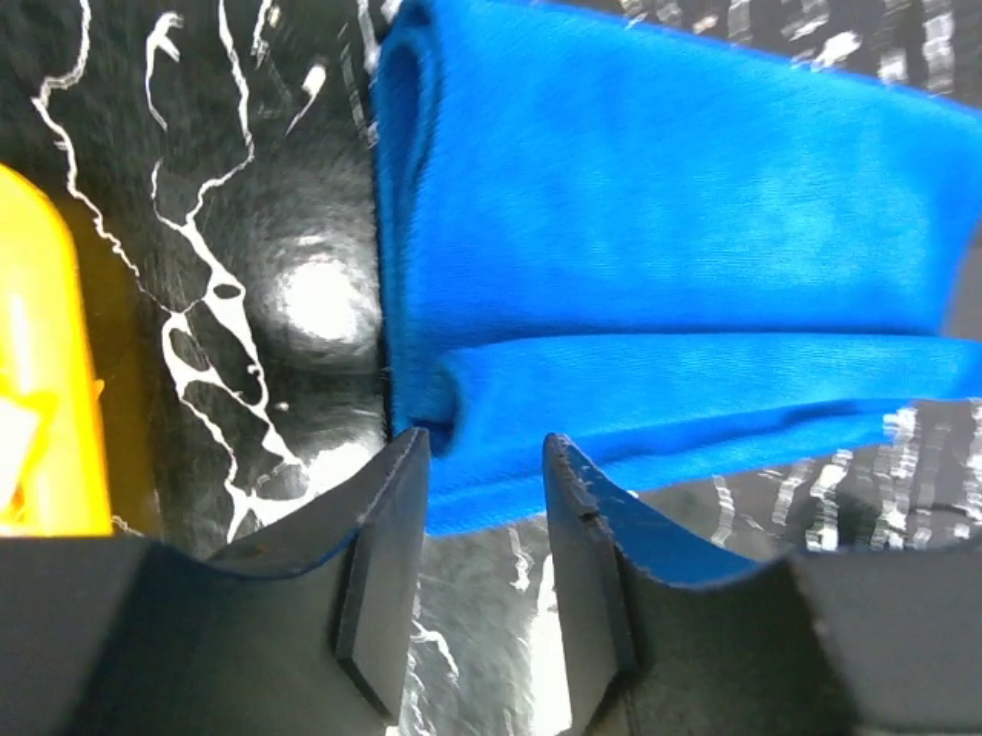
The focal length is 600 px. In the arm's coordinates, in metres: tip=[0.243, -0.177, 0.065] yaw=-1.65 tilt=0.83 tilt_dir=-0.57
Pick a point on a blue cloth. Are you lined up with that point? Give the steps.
Blue cloth: pixel (672, 252)
Where the gripper would land if lowered straight down: (420, 414)
Offset right in the picture: about 0.102 m
Offset up in the picture: about 0.054 m
Picture right, in the arm's axes = (cos(yaw), sin(yaw)) = (cos(-1.65), sin(-1.65)) = (-0.079, -0.997)
Picture up, in the arm's axes = (-sin(yaw), cos(yaw)) = (0.997, -0.079)
Move = offset right * picture right + offset up * picture up = 0.102 * (-0.079, -0.997) + 0.054 * (0.997, -0.079) = (0.046, -0.106) m
Goal = tip + move = (0.243, -0.177) + (0.046, -0.106) = (0.289, -0.283) m
Distance to move = sqrt(0.046^2 + (-0.106)^2) = 0.116 m
Lined up (within 0.02 m)? 0.116 >= 0.02, so no
